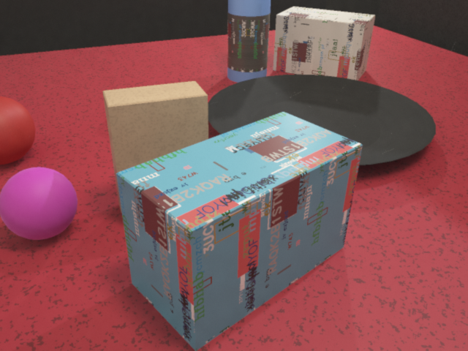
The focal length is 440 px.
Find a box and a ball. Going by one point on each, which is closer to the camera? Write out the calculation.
Box: pixel (322, 42), depth ~ 58.3 cm
Ball: pixel (38, 203), depth ~ 28.0 cm
Comparison: 28.0 < 58.3
Answer: ball
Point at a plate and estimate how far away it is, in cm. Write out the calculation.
Pixel: (331, 110)
Opposite edges: (218, 91), (432, 138)
Apparent size = sqrt((432 - 218)**2 + (138 - 91)**2) = 219 px
Actual size ~ 23.0 cm
Depth = focal length * actual size / apparent size = 440 * 23.0 / 219 = 46.2 cm
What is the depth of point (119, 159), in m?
0.295
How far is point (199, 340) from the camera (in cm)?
22.9
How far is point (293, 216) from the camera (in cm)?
24.3
